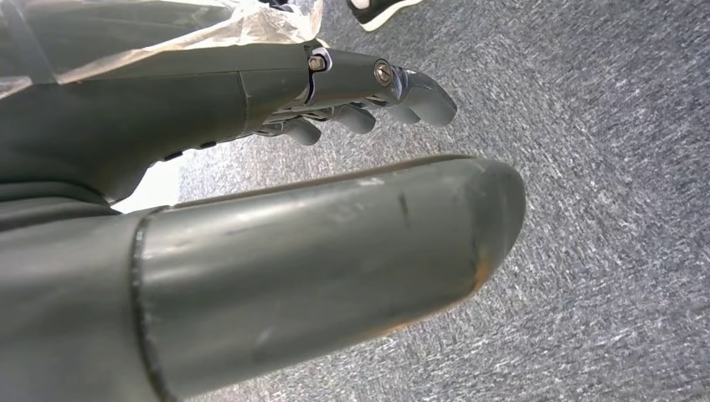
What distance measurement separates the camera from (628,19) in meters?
0.583

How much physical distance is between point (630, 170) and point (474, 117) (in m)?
0.292

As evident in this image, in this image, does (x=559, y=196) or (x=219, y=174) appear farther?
(x=219, y=174)

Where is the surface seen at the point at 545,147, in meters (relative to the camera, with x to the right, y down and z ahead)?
(0.329, -0.099, 0.627)

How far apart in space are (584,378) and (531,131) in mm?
410

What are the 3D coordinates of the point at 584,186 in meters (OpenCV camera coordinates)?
(0.365, -0.029, 0.574)

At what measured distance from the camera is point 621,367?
49.8 cm

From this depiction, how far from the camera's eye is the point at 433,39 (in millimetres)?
856

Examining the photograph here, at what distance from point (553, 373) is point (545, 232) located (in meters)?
0.219

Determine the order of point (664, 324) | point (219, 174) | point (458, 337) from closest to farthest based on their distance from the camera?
1. point (664, 324)
2. point (458, 337)
3. point (219, 174)

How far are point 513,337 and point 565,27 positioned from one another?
55.9 cm

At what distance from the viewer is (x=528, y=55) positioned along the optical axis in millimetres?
685

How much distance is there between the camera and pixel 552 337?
0.563m

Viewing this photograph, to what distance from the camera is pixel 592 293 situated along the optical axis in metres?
0.538

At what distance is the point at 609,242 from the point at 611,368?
7.07 inches

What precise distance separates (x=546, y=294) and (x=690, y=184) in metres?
0.247

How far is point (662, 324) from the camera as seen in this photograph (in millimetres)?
478

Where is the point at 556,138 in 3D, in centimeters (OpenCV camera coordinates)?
(34.4, -11.4, 61.9)

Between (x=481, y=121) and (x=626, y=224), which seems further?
(x=481, y=121)

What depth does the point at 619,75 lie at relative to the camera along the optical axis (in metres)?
0.573

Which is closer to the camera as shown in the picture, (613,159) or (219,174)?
(613,159)

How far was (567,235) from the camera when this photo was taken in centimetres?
57.6

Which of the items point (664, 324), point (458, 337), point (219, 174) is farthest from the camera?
point (219, 174)
